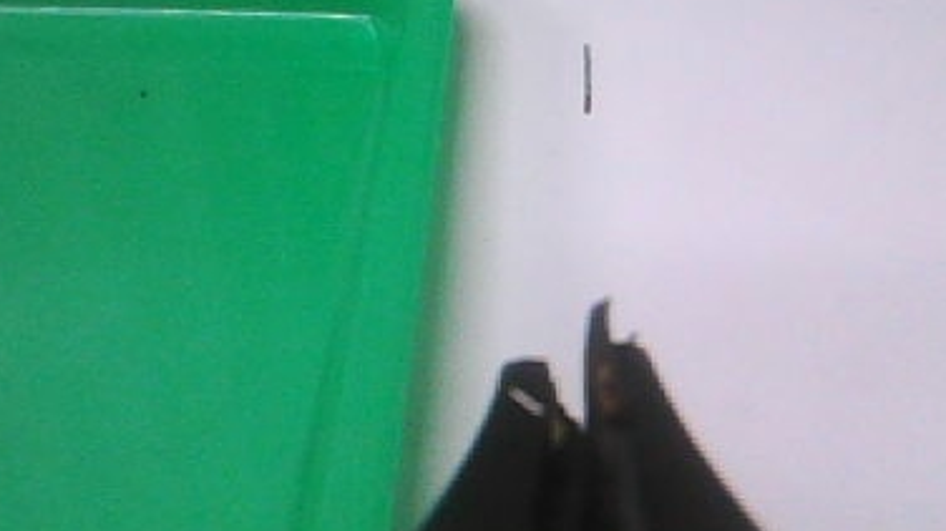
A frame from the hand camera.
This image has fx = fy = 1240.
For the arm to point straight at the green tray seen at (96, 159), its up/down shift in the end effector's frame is 6.6 centimeters down.
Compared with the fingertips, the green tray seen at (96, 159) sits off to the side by 13.5 centimeters left.
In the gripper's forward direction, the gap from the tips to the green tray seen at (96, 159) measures 22.7 centimeters.
